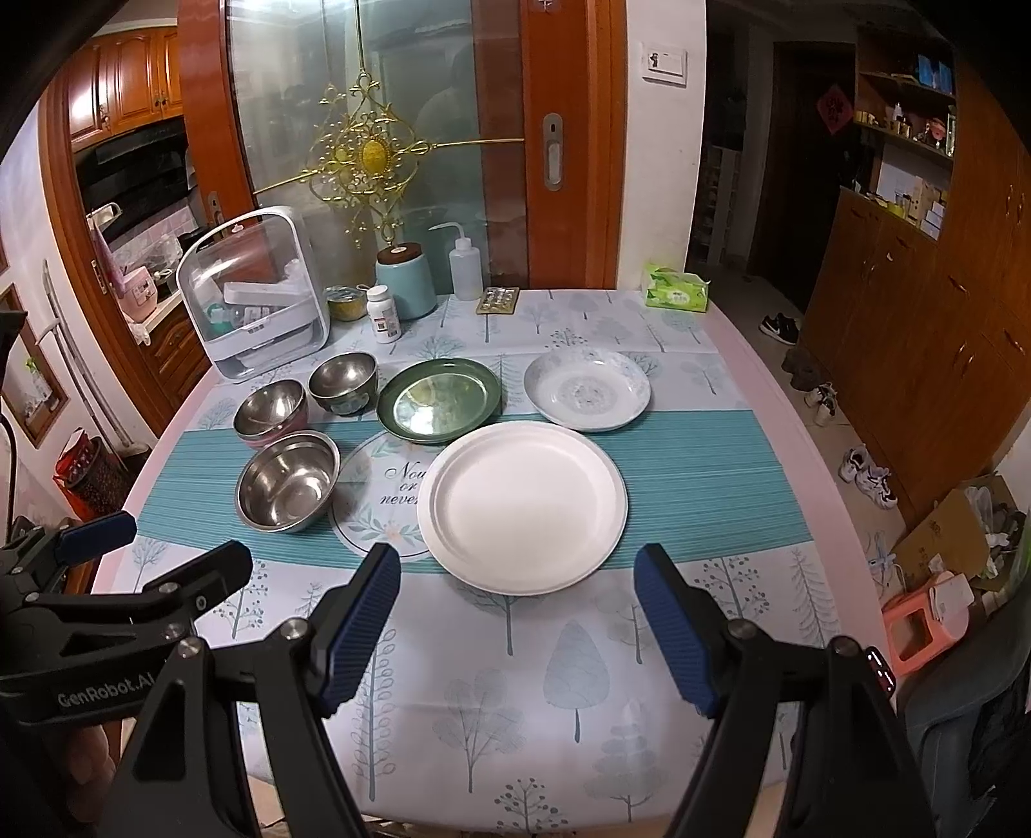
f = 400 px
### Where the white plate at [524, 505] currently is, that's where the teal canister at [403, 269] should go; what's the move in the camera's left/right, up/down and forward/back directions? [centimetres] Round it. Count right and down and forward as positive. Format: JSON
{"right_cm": 21, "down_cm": 38, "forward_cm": -21}

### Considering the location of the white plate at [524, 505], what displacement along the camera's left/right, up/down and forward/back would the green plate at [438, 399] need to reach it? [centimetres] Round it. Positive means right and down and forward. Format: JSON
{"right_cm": 12, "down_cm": 13, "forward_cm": -12}

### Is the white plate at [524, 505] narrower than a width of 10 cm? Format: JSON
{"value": false}

